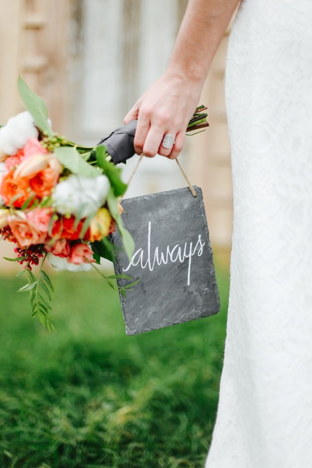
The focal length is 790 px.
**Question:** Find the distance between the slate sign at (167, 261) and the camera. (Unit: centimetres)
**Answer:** The depth is 111 centimetres.

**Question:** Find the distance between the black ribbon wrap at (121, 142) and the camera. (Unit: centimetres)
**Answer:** The depth is 106 centimetres.

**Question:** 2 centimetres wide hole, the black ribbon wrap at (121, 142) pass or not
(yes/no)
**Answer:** No

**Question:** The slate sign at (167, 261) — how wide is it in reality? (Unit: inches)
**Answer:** Around 5 inches, I'd say.

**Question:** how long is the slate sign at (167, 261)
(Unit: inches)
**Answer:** Roughly 7 inches.

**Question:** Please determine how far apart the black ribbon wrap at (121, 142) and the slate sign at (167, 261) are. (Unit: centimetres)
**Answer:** Roughly 18 centimetres in a straight line.

